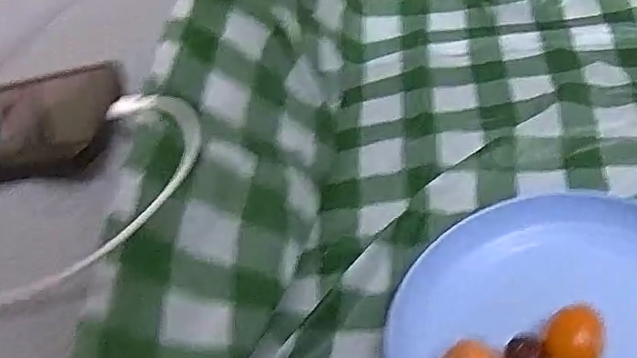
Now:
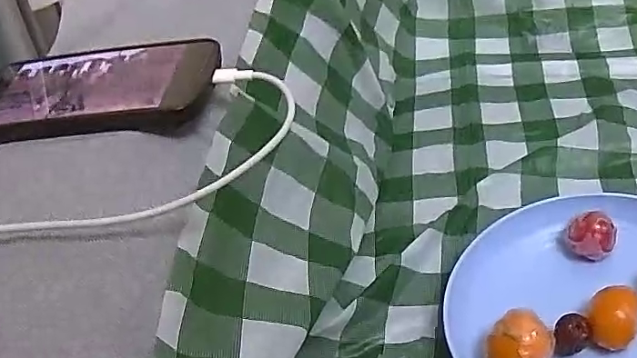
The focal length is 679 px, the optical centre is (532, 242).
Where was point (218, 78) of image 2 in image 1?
[116, 112]
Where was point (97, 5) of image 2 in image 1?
[10, 29]
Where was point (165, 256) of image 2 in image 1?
[70, 324]
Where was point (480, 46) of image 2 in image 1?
[433, 22]
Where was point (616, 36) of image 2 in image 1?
[582, 1]
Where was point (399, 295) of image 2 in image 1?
[345, 319]
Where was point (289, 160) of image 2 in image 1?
[210, 187]
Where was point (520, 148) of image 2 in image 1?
[476, 139]
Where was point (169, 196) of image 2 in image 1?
[71, 259]
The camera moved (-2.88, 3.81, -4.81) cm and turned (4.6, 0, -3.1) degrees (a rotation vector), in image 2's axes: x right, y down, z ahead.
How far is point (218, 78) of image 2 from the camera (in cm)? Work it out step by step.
Match in image 1: (116, 112)
Lens distortion: too large to triangulate
Depth ~ 34.2 cm
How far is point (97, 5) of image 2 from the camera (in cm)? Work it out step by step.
Match in image 1: (10, 29)
Lens distortion: too large to triangulate
Depth ~ 40.3 cm
